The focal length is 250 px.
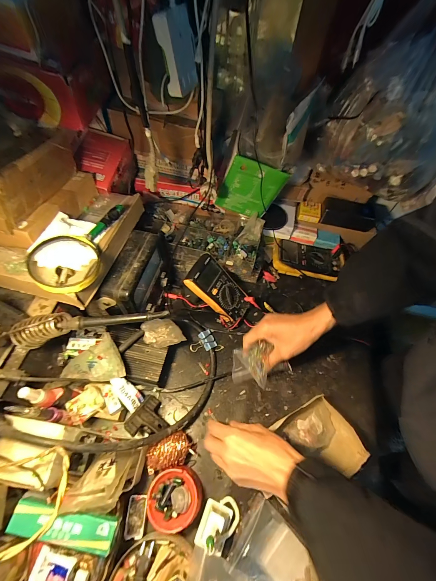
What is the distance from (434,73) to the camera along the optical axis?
397 mm

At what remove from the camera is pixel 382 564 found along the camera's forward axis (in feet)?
0.75

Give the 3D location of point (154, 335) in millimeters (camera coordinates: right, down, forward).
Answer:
(-121, 86, 487)

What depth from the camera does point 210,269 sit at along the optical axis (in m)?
0.56

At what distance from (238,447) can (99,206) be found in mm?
482

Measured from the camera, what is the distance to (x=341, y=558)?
0.24 metres

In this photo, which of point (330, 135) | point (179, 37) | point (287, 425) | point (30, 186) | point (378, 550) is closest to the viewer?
point (378, 550)

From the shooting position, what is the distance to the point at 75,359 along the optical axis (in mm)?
458

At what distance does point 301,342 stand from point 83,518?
0.40 m

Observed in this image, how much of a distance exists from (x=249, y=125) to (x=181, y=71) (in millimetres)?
197

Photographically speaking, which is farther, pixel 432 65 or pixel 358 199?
pixel 358 199

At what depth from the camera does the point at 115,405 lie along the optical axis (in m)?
0.45

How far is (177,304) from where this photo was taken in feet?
2.07

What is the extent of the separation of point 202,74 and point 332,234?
0.50 meters

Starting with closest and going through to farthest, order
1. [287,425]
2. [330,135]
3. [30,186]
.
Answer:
[30,186]
[287,425]
[330,135]

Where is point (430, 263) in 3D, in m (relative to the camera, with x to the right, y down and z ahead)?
(0.294, -0.038, 0.352)

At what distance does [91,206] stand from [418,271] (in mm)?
564

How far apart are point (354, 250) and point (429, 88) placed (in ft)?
1.26

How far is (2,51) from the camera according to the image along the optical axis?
1.191 ft

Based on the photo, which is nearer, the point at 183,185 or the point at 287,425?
the point at 287,425

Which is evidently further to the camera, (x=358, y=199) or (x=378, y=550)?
(x=358, y=199)

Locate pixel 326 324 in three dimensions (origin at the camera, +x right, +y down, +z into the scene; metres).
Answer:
(0.177, 0.056, 0.416)

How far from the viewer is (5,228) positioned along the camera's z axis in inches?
13.87
